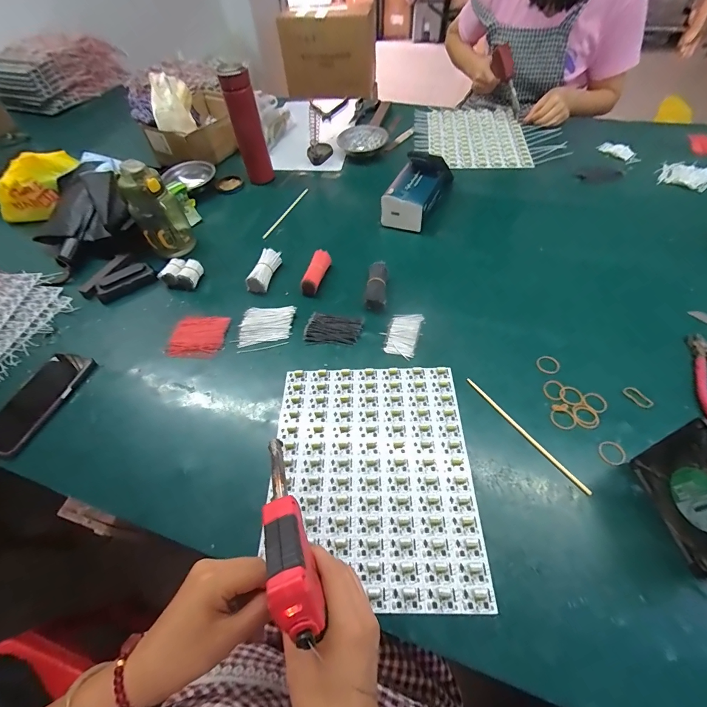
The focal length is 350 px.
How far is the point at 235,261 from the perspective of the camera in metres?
0.688

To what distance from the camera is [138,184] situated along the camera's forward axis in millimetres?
591

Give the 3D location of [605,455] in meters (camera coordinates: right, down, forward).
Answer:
(0.312, 0.126, 0.430)

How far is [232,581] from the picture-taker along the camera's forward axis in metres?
0.289

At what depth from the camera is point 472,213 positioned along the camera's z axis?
2.412 feet

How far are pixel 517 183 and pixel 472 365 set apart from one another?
511mm

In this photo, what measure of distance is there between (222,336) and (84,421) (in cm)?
22.4

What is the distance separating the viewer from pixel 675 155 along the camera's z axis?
779mm

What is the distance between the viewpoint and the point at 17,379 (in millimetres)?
541

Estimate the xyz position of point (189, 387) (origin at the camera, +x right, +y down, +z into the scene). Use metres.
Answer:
(-0.249, 0.052, 0.532)

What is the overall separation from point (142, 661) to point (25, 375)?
1.627 ft

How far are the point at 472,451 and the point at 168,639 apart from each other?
353mm

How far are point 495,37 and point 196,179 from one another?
0.870m

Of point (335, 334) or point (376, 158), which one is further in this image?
point (376, 158)

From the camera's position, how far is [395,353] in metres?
0.538

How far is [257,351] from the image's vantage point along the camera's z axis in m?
0.556

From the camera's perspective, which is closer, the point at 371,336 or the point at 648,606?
the point at 648,606

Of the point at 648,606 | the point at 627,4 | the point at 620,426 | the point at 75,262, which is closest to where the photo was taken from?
the point at 648,606

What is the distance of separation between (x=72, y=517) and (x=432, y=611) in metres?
0.465

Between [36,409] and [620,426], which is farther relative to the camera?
[36,409]

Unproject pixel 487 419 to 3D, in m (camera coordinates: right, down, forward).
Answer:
(0.179, 0.088, 0.465)

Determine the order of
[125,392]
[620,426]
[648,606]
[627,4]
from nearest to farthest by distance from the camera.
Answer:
[648,606] → [620,426] → [125,392] → [627,4]

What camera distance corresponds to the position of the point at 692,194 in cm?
70.7
